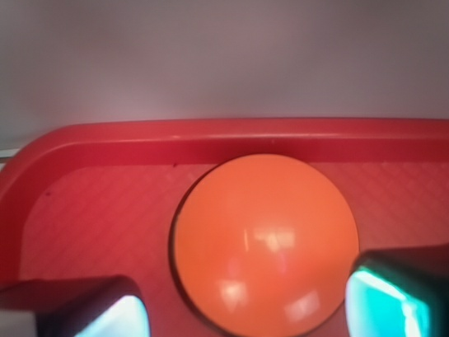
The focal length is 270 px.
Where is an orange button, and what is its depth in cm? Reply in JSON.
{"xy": [264, 245], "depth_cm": 10.0}
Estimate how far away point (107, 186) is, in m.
0.140
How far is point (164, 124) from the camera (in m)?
0.134
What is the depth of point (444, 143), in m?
0.138
